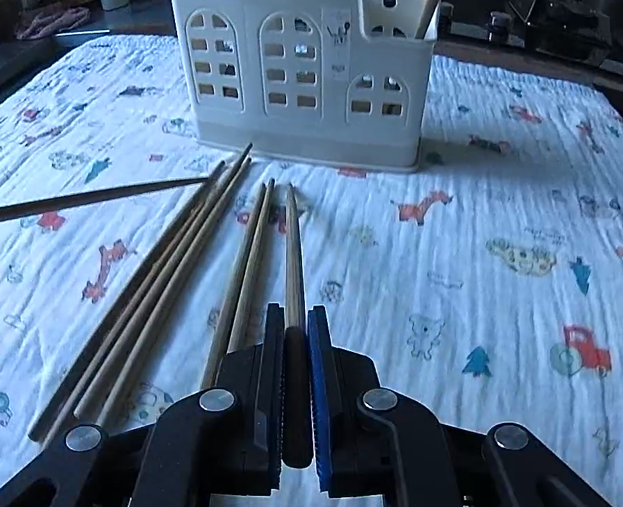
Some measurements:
Would pixel (3,37) be more than 36 centimeters from the camera in this shot? Return a boolean.
True
Would pixel (130,381) be more than 10 centimeters from the camera in this shot? Return a boolean.
True
Would pixel (468,397) be more than 8 centimeters from the camera in this shot? Return a boolean.
True
Would pixel (212,236) be more than 40 centimeters from the camera in this shot? Return a boolean.
False
